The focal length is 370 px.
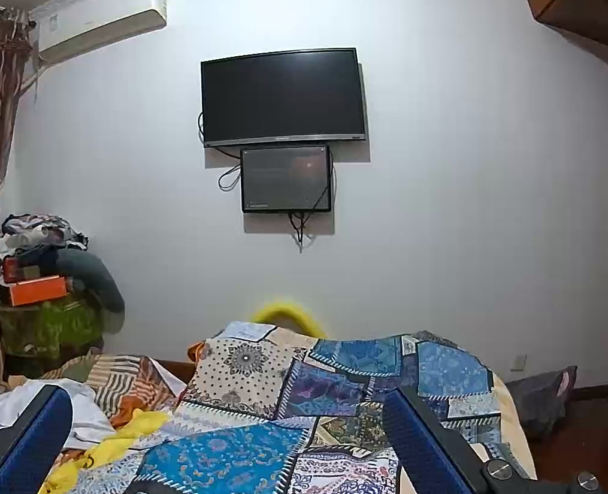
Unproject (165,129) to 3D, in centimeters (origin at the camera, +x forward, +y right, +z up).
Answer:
(172.1, -67.6, 61.3)

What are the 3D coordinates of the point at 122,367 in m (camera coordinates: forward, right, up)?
(1.146, -0.634, -0.427)

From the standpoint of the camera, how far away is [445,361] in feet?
2.992

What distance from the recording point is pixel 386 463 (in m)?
0.447

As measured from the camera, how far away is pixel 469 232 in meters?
1.627

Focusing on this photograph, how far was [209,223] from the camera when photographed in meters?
1.746

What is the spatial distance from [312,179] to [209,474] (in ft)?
4.304

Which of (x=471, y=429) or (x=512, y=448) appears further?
(x=471, y=429)

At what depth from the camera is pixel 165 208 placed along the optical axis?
1762 mm

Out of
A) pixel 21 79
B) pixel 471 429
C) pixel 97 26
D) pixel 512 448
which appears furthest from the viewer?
pixel 21 79

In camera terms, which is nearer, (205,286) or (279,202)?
(279,202)

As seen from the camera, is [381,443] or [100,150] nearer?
[381,443]

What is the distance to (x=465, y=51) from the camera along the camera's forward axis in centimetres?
154.1

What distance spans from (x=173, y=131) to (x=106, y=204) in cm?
54.4

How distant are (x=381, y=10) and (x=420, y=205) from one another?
38.94 inches

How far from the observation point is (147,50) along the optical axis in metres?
1.686

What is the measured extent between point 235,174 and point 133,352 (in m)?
1.134

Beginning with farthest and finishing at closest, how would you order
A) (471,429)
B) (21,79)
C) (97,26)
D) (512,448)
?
(21,79), (97,26), (471,429), (512,448)

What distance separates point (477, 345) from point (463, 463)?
1849 millimetres

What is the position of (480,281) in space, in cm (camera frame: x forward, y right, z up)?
(164.4, 86.5, -14.1)

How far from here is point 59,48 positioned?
1.639m

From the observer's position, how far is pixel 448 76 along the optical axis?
1.566 meters

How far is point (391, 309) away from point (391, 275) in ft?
0.537
